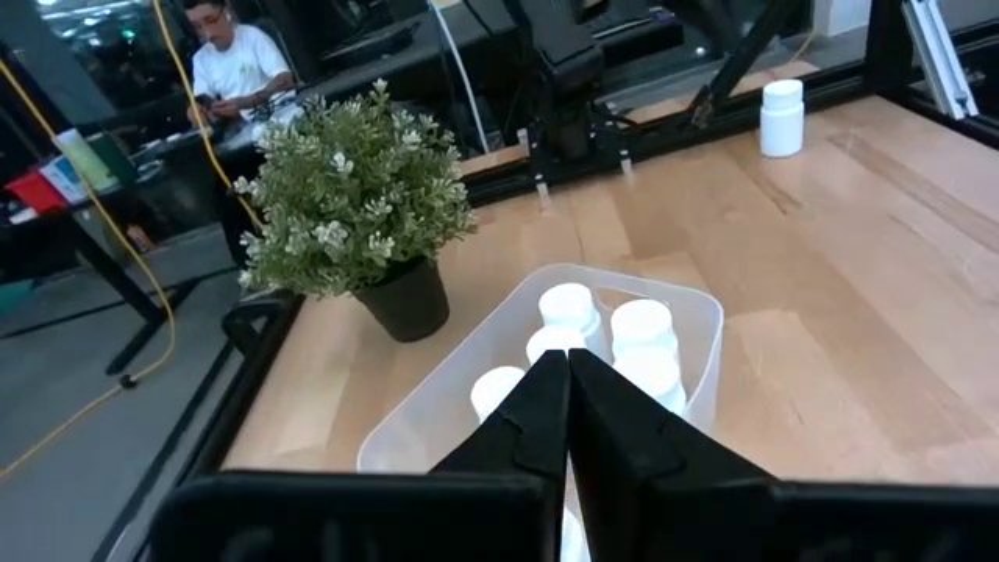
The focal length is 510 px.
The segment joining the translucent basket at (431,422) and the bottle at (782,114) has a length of 464 millimetres.
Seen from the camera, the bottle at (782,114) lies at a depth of 513 millimetres.
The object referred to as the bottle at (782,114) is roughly 77 millimetres long.
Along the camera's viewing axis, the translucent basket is 320 millimetres out.
